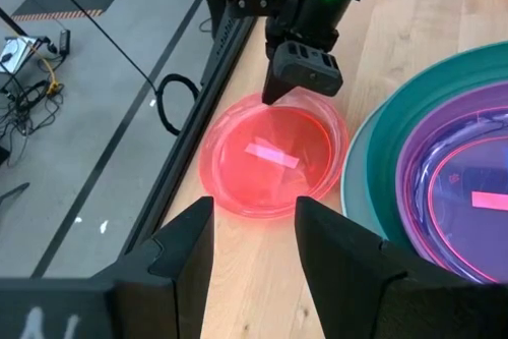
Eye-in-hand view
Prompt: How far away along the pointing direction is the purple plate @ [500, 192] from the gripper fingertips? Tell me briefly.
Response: Around 0.120 m forward.

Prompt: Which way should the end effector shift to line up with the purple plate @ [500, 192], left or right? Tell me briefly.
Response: It's right for the purple plate @ [500, 192].

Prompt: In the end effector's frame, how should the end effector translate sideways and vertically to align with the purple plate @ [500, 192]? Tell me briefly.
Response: Go 0.189 m right and 0.049 m down.

